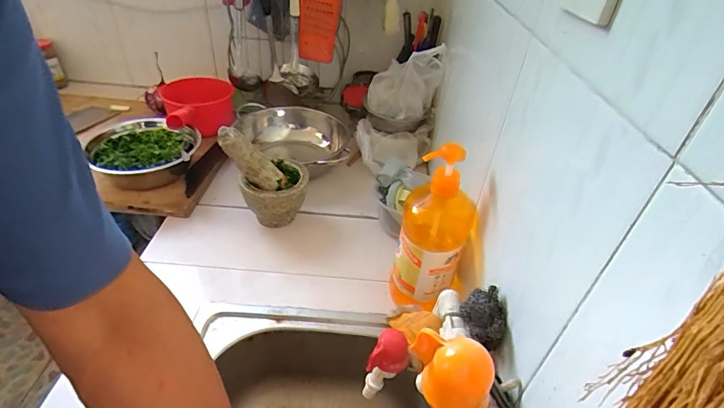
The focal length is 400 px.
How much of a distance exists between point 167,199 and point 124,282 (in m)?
0.520

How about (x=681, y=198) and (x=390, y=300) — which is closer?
(x=681, y=198)

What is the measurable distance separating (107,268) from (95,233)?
0.90 inches

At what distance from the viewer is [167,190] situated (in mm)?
750

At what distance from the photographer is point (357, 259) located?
71.8cm

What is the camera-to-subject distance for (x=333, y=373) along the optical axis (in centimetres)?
62.7

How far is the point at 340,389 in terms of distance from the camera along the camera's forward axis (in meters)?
0.640

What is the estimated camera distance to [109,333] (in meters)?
0.268

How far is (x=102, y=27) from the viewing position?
104.5 centimetres

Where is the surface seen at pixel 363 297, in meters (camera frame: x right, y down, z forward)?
(0.003, 0.152, 0.650)

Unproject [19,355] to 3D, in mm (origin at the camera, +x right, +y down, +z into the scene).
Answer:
(-1079, 479, 1254)

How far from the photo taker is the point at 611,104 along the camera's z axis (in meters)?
0.272

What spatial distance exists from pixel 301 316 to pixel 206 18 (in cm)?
90.0

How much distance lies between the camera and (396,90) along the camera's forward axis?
91.6 cm

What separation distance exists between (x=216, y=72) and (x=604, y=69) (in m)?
1.091

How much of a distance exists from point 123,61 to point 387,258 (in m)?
0.921

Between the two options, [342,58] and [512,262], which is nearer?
[512,262]

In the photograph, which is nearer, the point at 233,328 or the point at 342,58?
the point at 233,328

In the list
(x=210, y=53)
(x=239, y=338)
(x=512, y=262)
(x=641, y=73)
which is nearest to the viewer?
(x=641, y=73)

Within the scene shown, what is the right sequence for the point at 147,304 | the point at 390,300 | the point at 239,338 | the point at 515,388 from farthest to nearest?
the point at 390,300, the point at 239,338, the point at 515,388, the point at 147,304

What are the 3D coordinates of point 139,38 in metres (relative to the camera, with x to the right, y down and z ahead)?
(-0.588, -0.437, 1.050)

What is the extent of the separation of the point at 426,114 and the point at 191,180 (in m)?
0.540

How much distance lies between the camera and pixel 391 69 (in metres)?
0.873
